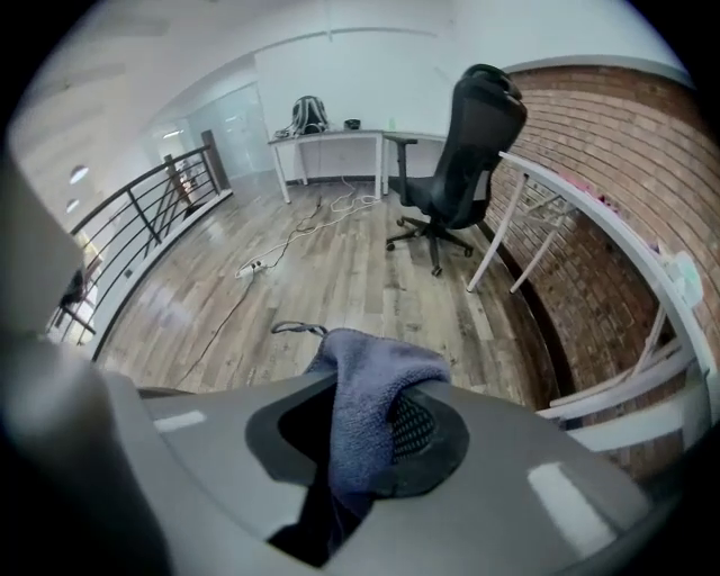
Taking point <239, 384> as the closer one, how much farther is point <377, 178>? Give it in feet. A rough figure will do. 3ft
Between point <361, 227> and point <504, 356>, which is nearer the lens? point <504, 356>
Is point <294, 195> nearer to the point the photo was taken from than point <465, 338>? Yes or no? no
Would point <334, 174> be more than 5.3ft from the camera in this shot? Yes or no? yes
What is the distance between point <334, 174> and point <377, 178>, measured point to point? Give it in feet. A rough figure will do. 3ft
